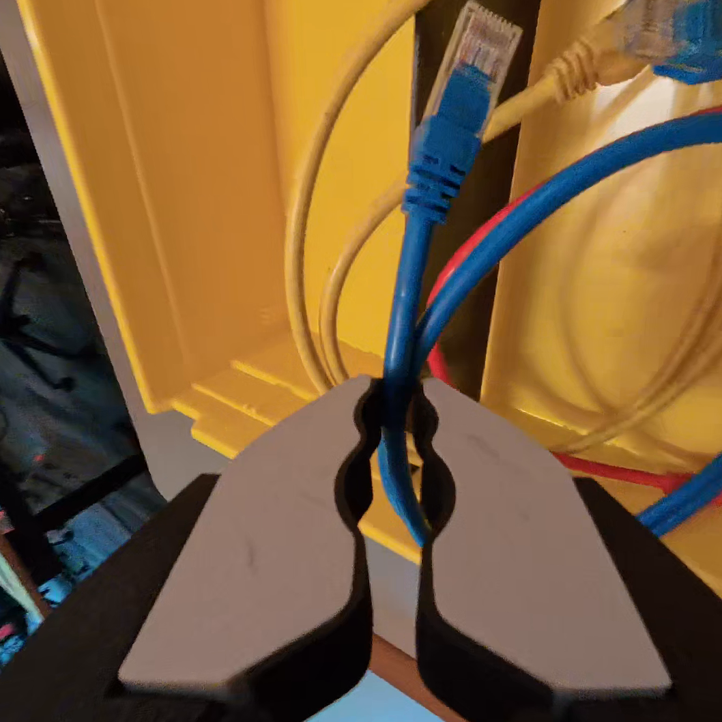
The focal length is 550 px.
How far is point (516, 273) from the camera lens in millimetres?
243

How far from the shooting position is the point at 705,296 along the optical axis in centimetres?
19.5

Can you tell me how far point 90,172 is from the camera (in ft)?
0.776

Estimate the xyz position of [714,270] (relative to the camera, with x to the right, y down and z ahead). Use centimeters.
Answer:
(12.5, -3.0, 19.0)

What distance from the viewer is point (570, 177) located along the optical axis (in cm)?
11.9

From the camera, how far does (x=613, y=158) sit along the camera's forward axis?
119mm

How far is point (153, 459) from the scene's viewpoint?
594 millimetres

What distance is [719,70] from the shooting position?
0.132 m

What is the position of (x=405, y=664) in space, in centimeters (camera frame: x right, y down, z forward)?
(4.0, 26.6, 44.3)

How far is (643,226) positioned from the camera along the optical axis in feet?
0.670

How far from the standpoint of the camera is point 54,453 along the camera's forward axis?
2429 mm
